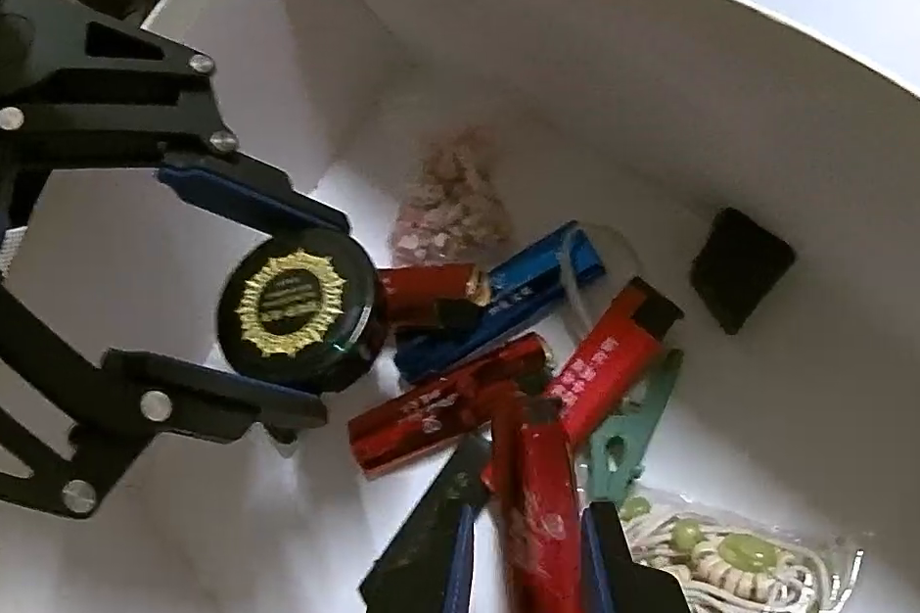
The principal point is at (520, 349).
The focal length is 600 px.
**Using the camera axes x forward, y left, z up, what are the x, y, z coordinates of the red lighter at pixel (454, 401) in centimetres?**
20.1, 2.5, -1.2

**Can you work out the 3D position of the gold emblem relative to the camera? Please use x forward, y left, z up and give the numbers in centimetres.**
15.0, 6.3, 1.7

